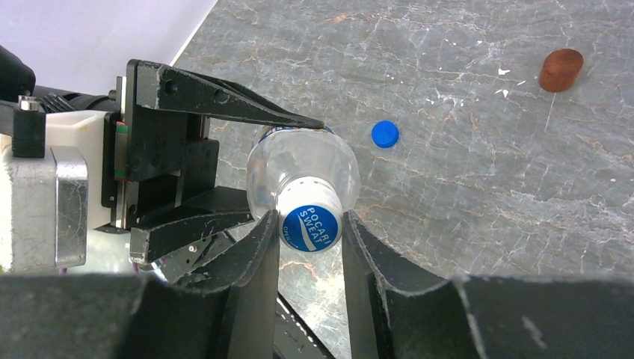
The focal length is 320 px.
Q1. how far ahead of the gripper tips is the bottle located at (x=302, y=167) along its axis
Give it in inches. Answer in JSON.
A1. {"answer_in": 1.3}

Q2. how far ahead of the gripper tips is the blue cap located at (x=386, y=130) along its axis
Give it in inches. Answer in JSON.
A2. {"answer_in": 7.7}

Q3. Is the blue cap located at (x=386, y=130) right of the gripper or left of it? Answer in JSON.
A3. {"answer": "right"}

